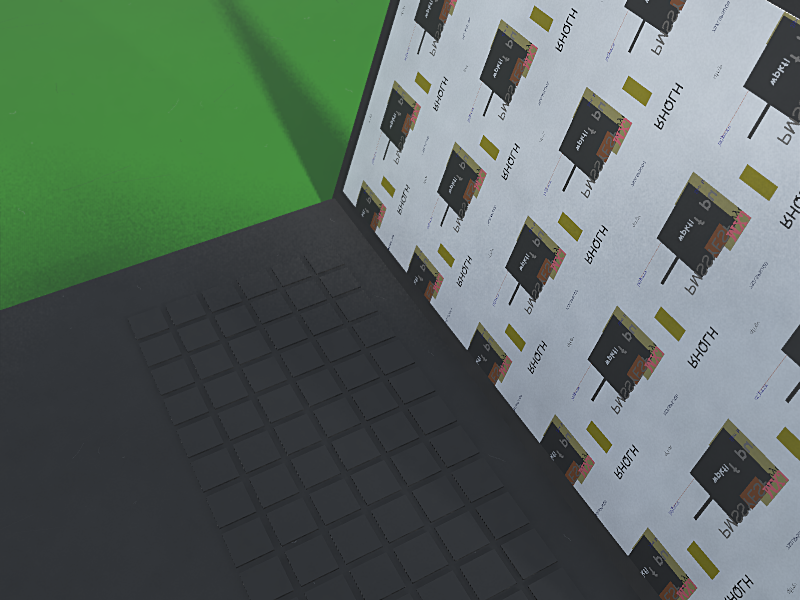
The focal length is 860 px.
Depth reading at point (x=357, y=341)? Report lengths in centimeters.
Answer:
41.4
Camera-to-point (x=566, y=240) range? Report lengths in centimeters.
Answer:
33.8
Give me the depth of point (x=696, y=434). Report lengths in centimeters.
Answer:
29.5
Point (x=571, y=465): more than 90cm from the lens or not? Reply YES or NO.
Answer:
NO.
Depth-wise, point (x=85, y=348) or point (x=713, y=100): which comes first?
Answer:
point (x=713, y=100)
